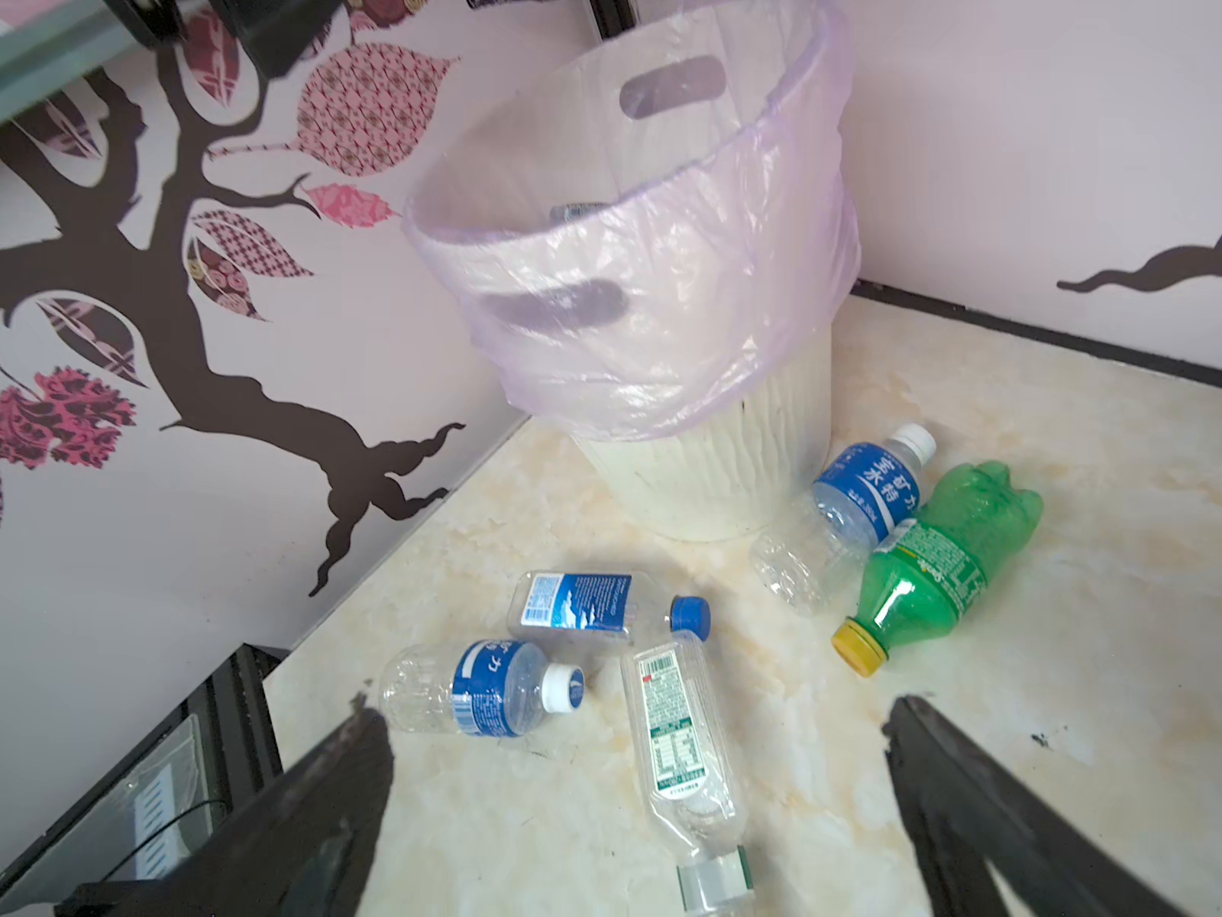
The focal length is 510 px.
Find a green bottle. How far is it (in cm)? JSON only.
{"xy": [931, 568], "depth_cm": 31.7}
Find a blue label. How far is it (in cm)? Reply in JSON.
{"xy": [870, 475], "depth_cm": 36.4}
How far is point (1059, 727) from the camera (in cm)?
29.9
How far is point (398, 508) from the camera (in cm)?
64.2
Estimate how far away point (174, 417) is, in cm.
46.6
